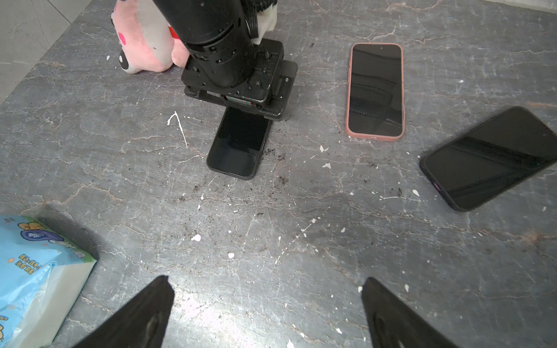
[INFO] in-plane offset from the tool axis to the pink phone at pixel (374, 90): 15.0 centimeters to the right, 6.4 centimeters up.
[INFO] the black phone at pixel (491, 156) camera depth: 24.1 centimeters.
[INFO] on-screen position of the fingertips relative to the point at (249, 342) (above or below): Above.
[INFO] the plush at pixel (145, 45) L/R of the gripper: Left.
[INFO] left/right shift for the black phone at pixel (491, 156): 27.4 centimeters to the right.
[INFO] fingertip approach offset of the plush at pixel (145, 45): 27.4 centimeters.
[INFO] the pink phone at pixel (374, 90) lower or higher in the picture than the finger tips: Higher.
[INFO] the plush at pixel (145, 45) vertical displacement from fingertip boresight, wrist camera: 11.8 centimeters up.
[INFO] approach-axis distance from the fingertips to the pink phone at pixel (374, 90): 23.9 centimeters.
